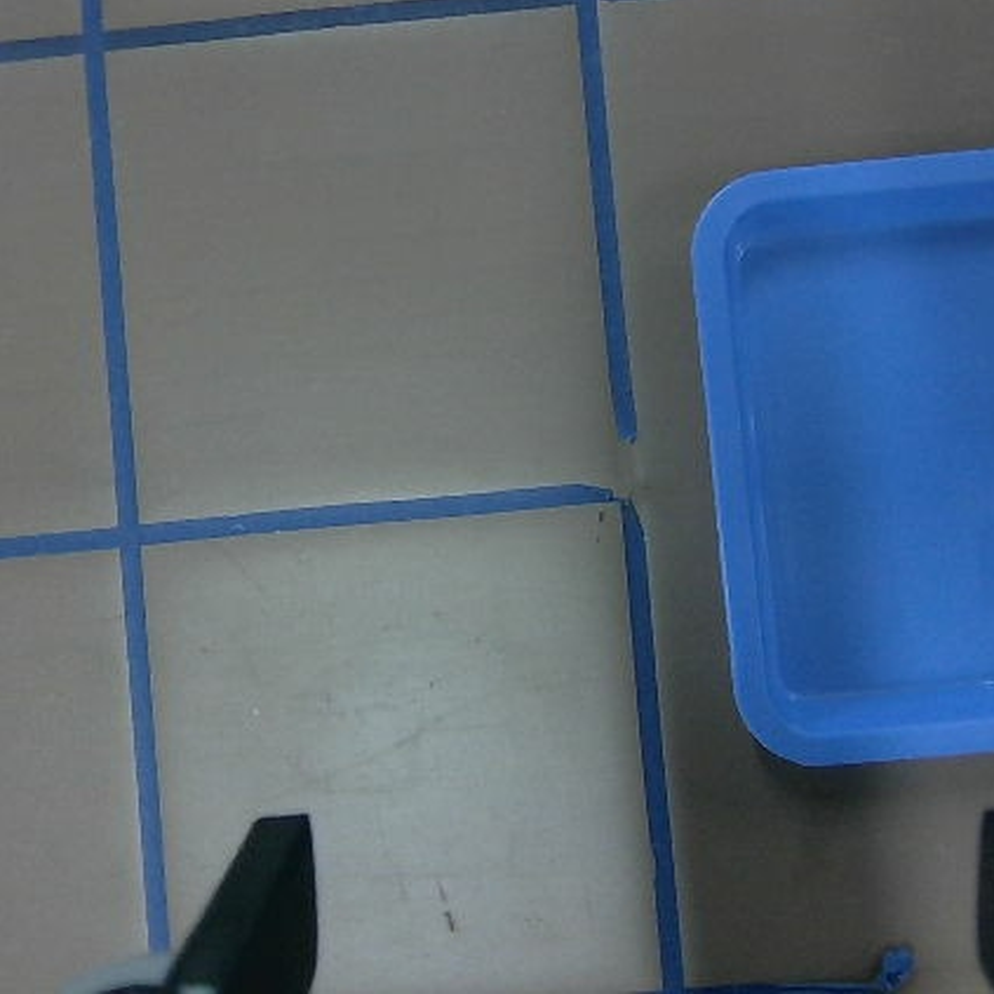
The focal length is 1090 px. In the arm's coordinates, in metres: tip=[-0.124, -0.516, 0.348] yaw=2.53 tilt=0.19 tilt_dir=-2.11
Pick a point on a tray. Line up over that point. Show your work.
Tray: pixel (945, 334)
Spot straight below the gripper: (612, 610)
Error right in the image ~ 0.160 m
Error up in the image ~ 0.127 m
Image right, in the arm's axes = (cos(yaw), sin(yaw)) = (cos(2.53), sin(2.53)) = (-0.819, 0.574)
Image up, in the arm's axes = (-sin(yaw), cos(yaw)) = (-0.574, -0.819)
Move = error right * image right + error up * image up = 0.160 * (-0.819, 0.574) + 0.127 * (-0.574, -0.819) = (-0.204, -0.012) m
Target = tip + move = (-0.124, -0.516) + (-0.204, -0.012) = (-0.328, -0.528) m
Distance to move = sqrt((-0.204)**2 + (-0.012)**2) = 0.204 m
Lined up to begin with (within 0.02 m)? 0.204 >= 0.02, so no
